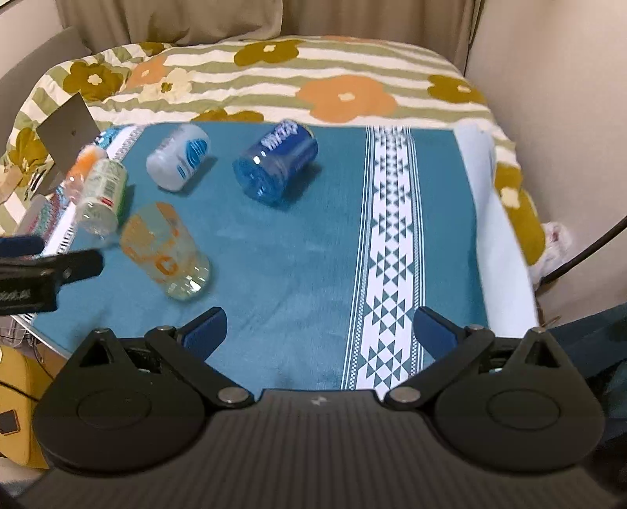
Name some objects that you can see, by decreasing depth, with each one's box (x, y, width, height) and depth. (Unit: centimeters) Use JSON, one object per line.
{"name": "beige curtain", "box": [281, 0, 198, 71], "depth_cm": 103.4}
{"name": "striped floral bedspread", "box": [0, 36, 544, 229], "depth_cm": 82.1}
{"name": "white plastic bottle", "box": [146, 123, 64, 68], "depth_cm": 31.0}
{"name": "blue plastic bottle", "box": [233, 119, 85, 85], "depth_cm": 28.8}
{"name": "blue tablecloth", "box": [34, 123, 453, 271], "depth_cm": 27.2}
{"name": "white plastic bottle", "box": [76, 159, 51, 79], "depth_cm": 27.2}
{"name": "clear drinking glass", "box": [120, 202, 90, 98], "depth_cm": 21.4}

